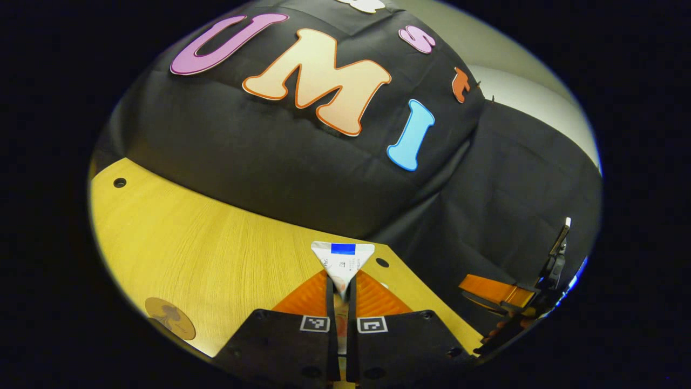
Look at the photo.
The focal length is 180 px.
Quick check: how far is the surface at (294, 109) from the bench at pixel (216, 259)?
Answer:
16.3 inches
Quick check: how far is the toothpaste at pixel (342, 262) from the surface at (241, 307)?
Answer:
8.4 inches
Quick check: how far is the surface at (305, 222) from the surface at (327, 100)?
Answer:
16.2 inches
Quick check: how far is the surface at (397, 300) from the surface at (285, 114)?
Answer:
17.6 inches
Which is further into the scene, the bench at pixel (216, 259) or the surface at (397, 300)?
Answer:
the bench at pixel (216, 259)
Estimate how far from the lens the toothpaste at pixel (342, 262) is.
Answer:
4.9 inches
What's nearer the camera in this picture, the surface at (367, 232) or the surface at (285, 114)?
Answer:
the surface at (285, 114)
